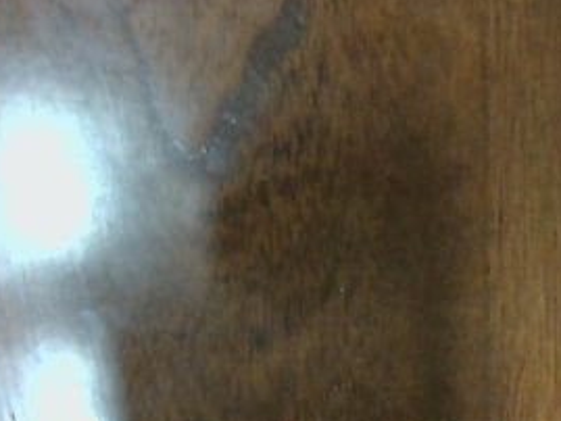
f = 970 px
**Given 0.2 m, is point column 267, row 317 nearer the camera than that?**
nope

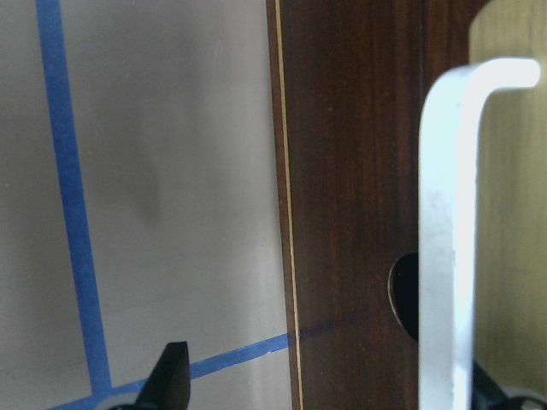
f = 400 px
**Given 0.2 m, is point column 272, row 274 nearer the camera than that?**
nope

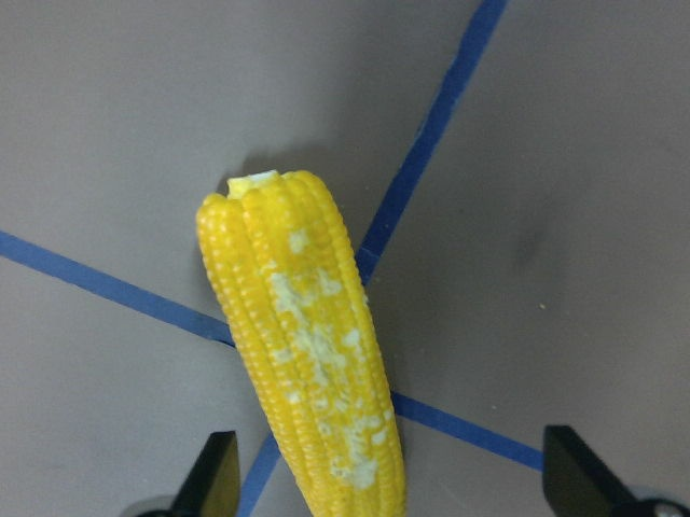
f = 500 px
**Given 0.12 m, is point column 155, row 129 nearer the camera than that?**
nope

